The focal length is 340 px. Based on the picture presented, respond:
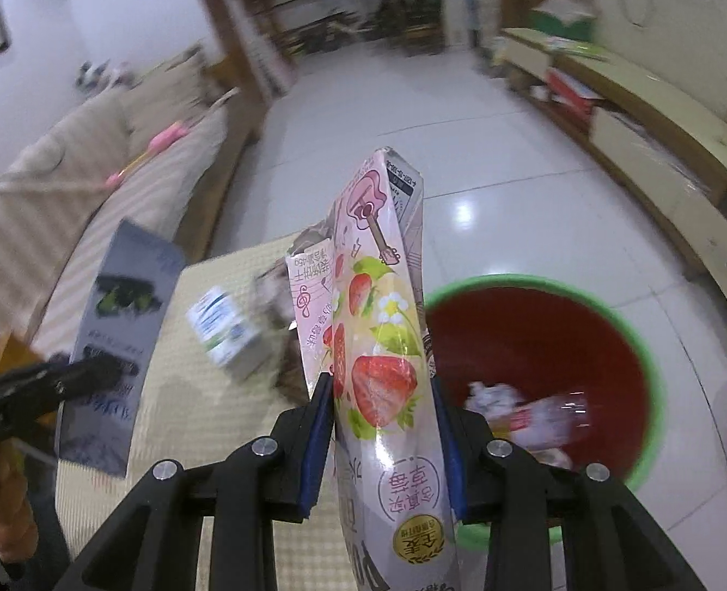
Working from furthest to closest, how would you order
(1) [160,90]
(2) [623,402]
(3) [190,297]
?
(1) [160,90] > (3) [190,297] > (2) [623,402]

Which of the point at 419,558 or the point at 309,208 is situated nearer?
the point at 419,558

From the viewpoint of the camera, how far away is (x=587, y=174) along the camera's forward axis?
1016 millimetres

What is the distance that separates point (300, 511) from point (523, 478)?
0.167 feet

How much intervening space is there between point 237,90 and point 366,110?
74.7 centimetres

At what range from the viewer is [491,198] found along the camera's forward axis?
1.046 meters

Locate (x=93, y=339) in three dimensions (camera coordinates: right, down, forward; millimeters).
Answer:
(-148, 22, 138)

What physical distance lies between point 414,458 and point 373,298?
4.3 centimetres

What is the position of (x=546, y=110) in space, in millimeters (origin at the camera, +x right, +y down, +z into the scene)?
(859, -895, 1242)

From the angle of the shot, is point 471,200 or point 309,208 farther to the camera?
point 309,208

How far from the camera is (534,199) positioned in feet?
3.275

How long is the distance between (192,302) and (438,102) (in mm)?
1738

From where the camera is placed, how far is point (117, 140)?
46.36 inches

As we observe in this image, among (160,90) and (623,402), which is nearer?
(623,402)

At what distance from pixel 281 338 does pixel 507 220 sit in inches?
34.26

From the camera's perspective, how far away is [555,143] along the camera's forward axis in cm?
117.0

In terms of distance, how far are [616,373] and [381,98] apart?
2032mm

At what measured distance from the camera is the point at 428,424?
77 millimetres

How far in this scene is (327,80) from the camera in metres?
2.369

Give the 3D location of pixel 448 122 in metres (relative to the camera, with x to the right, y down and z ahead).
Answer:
(0.406, -0.844, 1.435)

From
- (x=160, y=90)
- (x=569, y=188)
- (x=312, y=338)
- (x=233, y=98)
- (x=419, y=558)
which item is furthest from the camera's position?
(x=233, y=98)

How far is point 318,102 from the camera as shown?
2.044 metres

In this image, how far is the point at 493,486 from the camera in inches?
2.49
